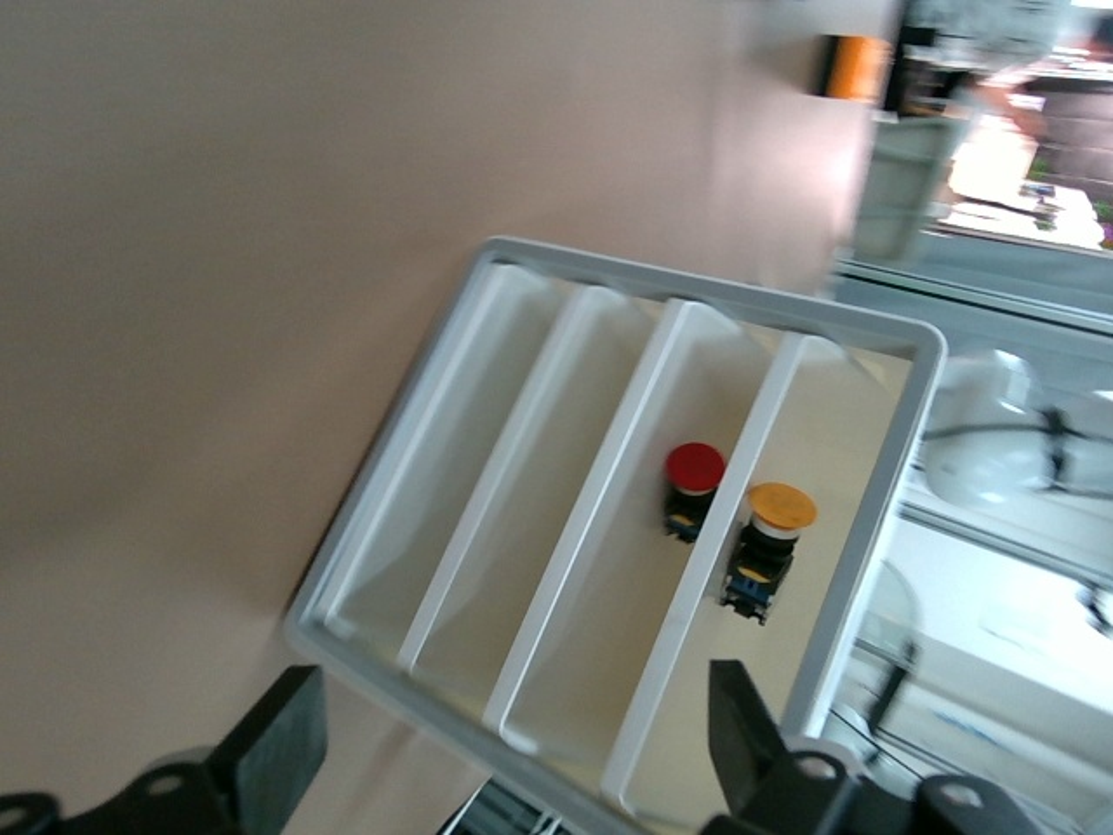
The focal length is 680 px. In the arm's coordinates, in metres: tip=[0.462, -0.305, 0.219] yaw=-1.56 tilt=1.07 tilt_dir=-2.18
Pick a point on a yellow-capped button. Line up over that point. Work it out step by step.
Yellow-capped button: at (774, 540)
Spot straight below the gripper: (58, 405)
Gap right in the picture ≈ 0.196 m
Gap up in the picture ≈ -0.111 m
Picture right, in the arm's axes = (cos(yaw), sin(yaw)) = (cos(-1.56), sin(-1.56)) = (0.011, -1.000)
Picture up, in the arm's axes = (-sin(yaw), cos(yaw)) = (1.000, 0.011)
Move = gap right × picture right + gap up × picture up = 0.196 × (0.011, -1.000) + (-0.111) × (1.000, 0.011) = (-0.109, -0.197) m
Goal = tip + move = (0.462, -0.305) + (-0.109, -0.197) = (0.353, -0.502) m
Distance to move = √((-0.109)² + (-0.197)²) = 0.225 m
Already lined up (within 0.02 m)? 0.225 ≥ 0.02, so no
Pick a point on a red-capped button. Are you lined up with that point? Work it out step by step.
Red-capped button: at (694, 487)
Spot straight below the gripper: (58, 405)
Gap right in the picture ≈ 0.236 m
Gap up in the picture ≈ -0.134 m
Picture right, in the arm's axes = (cos(yaw), sin(yaw)) = (cos(-1.56), sin(-1.56)) = (0.011, -1.000)
Picture up, in the arm's axes = (-sin(yaw), cos(yaw)) = (1.000, 0.011)
Move = gap right × picture right + gap up × picture up = 0.236 × (0.011, -1.000) + (-0.134) × (1.000, 0.011) = (-0.131, -0.237) m
Goal = tip + move = (0.462, -0.305) + (-0.131, -0.237) = (0.331, -0.542) m
Distance to move = √((-0.131)² + (-0.237)²) = 0.271 m
Lined up (within 0.02 m)? 0.271 ≥ 0.02, so no
